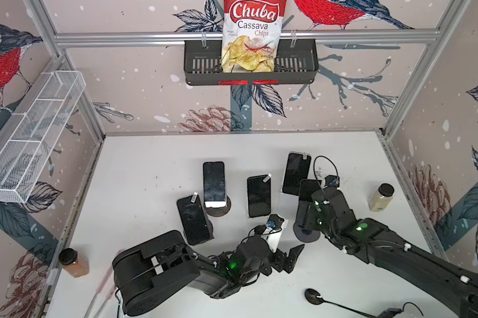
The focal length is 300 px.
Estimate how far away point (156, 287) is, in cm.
46.9
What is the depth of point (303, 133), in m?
1.264
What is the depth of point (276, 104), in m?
1.192
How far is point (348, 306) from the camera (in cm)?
80.7
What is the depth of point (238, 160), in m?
1.163
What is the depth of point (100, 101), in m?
1.158
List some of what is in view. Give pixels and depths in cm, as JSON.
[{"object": "black phone", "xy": [294, 177], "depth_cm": 97.6}, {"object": "black ladle spoon", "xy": [313, 296], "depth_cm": 81.0}, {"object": "black phone", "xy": [194, 222], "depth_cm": 90.1}, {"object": "spice jar with black lid", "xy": [381, 197], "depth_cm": 93.7}, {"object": "round wooden phone stand", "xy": [216, 209], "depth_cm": 95.8}, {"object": "black phone on wooden stand", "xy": [214, 172], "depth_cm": 96.1}]
